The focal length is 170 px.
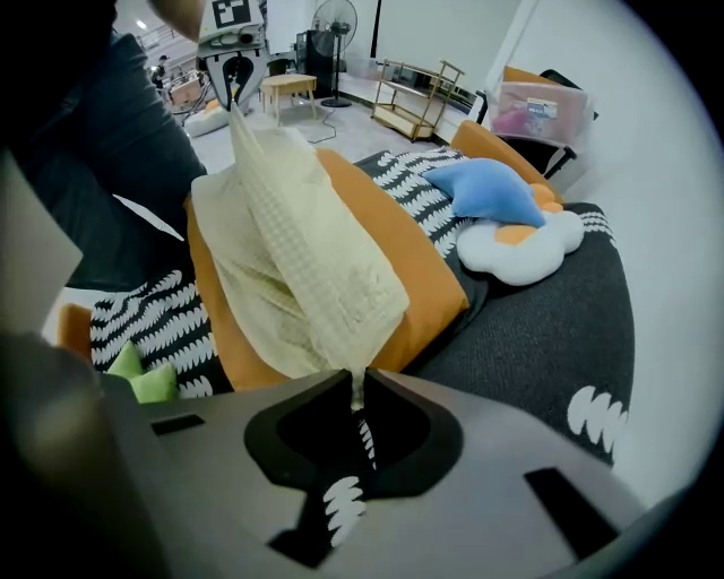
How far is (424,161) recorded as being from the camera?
517 millimetres

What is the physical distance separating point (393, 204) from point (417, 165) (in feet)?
1.222

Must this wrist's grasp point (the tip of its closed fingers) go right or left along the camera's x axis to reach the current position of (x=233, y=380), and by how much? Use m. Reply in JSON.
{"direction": "left", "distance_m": 0.140}

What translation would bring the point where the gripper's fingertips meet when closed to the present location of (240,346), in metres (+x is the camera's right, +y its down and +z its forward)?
(-0.129, 0.015, 0.054)

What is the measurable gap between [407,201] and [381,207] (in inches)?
7.07

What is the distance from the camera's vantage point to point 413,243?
0.897 feet

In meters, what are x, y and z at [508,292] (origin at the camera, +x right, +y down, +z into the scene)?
(0.308, 0.013, 0.293)

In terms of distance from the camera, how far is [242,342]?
0.532 feet

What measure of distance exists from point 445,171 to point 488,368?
0.509m

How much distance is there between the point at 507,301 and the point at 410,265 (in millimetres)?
214

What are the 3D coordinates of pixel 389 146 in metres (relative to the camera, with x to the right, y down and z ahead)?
(0.241, -1.223, 1.235)

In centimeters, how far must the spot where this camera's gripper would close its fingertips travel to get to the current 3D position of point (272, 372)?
10.9

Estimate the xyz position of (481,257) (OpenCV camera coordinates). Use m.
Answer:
(0.262, -0.063, 0.328)

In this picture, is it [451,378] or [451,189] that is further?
[451,189]

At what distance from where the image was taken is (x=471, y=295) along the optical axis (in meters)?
0.336

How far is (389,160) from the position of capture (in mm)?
458

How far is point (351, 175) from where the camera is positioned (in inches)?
12.10

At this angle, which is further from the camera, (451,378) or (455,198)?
(455,198)

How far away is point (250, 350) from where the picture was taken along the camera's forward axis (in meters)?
0.161

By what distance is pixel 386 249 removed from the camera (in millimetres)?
259

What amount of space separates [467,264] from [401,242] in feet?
0.635

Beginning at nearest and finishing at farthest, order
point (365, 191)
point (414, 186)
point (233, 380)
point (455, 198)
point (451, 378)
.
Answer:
point (233, 380)
point (451, 378)
point (365, 191)
point (455, 198)
point (414, 186)

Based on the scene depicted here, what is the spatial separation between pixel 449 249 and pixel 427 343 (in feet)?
0.811

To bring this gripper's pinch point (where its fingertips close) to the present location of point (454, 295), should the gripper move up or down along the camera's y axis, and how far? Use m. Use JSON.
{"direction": "up", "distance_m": 0.036}

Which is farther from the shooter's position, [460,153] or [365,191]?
[460,153]

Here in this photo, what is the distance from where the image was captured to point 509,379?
13.7 cm

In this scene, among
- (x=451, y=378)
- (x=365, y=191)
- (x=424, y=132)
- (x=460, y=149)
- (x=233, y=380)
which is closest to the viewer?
(x=233, y=380)
